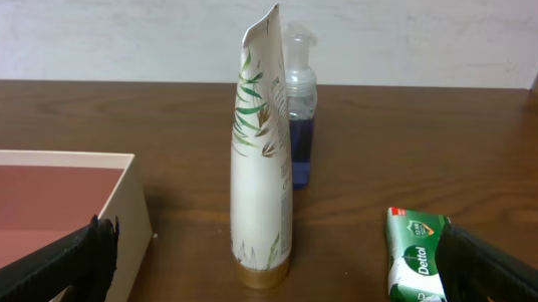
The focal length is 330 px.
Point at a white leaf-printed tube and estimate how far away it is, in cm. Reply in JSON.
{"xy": [262, 151], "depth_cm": 19.9}
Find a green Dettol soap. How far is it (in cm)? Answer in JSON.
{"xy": [416, 270], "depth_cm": 25.2}
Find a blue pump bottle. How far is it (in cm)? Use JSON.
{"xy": [299, 109], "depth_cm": 32.0}
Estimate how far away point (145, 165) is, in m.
0.394
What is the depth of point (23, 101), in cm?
51.5
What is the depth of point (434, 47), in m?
0.591
